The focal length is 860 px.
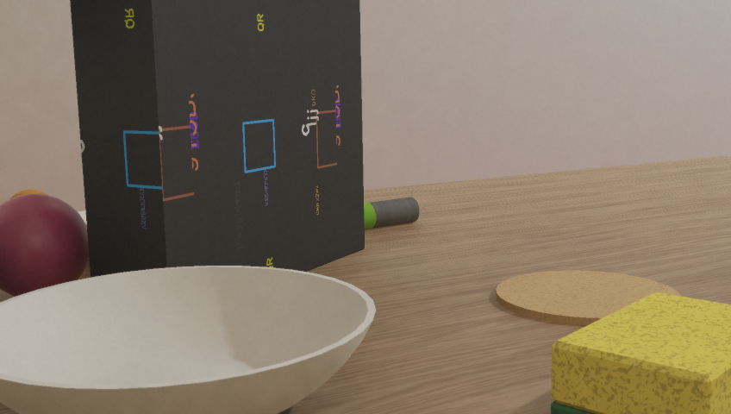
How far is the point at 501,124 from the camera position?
294.2 centimetres

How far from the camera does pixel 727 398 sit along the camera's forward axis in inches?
11.39

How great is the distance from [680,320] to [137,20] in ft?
0.93

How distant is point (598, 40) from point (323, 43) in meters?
2.47

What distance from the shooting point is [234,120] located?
475 millimetres

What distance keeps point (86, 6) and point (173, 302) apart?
16.0cm

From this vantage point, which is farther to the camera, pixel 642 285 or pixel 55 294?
pixel 642 285

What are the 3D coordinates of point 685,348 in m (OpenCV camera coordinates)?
(0.113, 0.050, 0.302)

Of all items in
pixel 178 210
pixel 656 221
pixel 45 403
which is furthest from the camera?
pixel 656 221

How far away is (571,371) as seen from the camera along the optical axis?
308 mm

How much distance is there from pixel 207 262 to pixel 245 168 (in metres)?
0.06

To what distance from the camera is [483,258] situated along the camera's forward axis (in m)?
0.58

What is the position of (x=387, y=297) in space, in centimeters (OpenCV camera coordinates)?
(1.2, 5.1, 48.4)

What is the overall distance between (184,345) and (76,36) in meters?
0.17

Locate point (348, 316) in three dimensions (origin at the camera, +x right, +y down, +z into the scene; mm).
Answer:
(-7, 45, 354)

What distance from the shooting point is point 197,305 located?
39.9 centimetres

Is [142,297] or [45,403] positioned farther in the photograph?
[142,297]

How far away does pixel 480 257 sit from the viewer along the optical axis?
0.58m

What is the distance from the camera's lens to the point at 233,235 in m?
0.48

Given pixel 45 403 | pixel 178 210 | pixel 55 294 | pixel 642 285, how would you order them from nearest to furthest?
pixel 45 403, pixel 55 294, pixel 178 210, pixel 642 285

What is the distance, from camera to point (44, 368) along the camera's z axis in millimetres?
344

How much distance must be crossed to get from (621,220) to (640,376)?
16.91 inches

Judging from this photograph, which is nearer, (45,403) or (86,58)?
(45,403)
